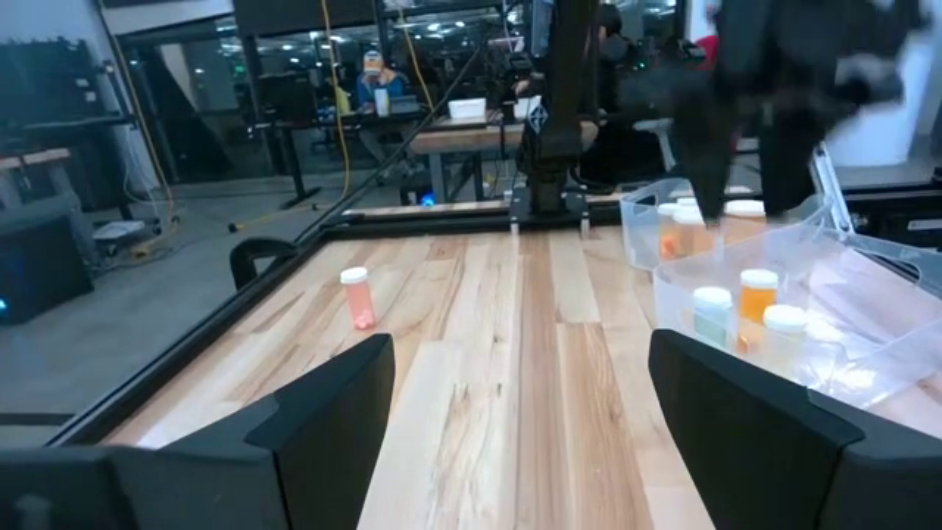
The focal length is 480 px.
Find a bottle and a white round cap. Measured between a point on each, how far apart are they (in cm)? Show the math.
Bottle: pixel (355, 277), depth ≈ 48.0 cm
White round cap: pixel (786, 317), depth ≈ 32.3 cm
Gap across the image ≈ 33.4 cm
Depth gap = 48.0 - 32.3 = 15.7 cm
Straight-line distance = sqrt(gap across the image^2 + depth gap^2) = sqrt(33.4^2 + 15.7^2) = 36.9 cm
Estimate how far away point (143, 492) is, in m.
0.04
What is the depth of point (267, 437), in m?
0.06
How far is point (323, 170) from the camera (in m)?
3.82
